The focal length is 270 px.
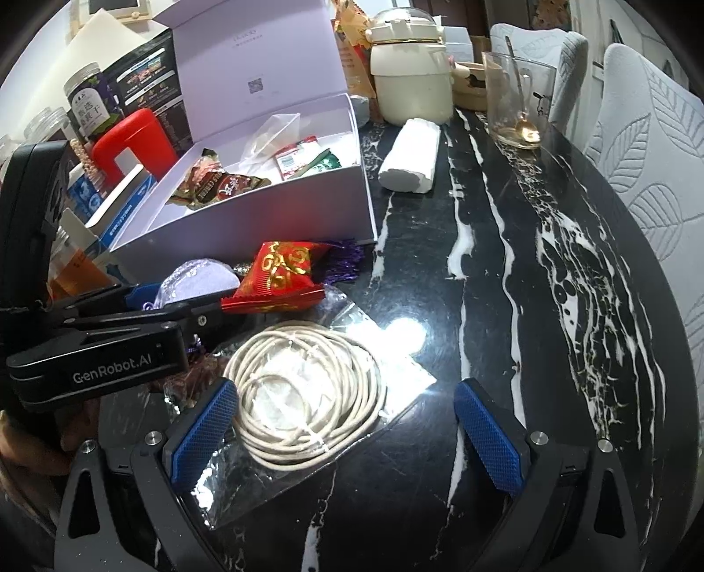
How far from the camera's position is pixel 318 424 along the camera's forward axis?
0.355 feet

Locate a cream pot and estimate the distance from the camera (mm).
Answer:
(411,71), 208 mm

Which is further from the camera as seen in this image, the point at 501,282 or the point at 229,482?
the point at 501,282

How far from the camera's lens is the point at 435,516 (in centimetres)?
8.3

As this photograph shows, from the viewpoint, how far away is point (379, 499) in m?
0.094

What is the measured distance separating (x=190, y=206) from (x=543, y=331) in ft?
0.958

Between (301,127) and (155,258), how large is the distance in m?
0.237

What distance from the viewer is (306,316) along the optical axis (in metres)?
0.156

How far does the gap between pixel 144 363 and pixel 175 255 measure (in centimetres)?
12.7

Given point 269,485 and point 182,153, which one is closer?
point 269,485

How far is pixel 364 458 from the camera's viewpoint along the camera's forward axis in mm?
106

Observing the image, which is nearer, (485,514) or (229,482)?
(485,514)

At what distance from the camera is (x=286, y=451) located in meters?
0.104

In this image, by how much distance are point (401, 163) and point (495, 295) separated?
128 millimetres

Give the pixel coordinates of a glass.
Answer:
[515,106]

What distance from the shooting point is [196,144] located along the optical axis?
28.9 centimetres

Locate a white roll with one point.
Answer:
(409,153)

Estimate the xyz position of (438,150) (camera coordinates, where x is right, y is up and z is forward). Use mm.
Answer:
(96, 155, 239)

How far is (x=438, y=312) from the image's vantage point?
14.0 centimetres

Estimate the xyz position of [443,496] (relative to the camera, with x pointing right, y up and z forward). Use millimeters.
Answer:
(42, -84, 88)
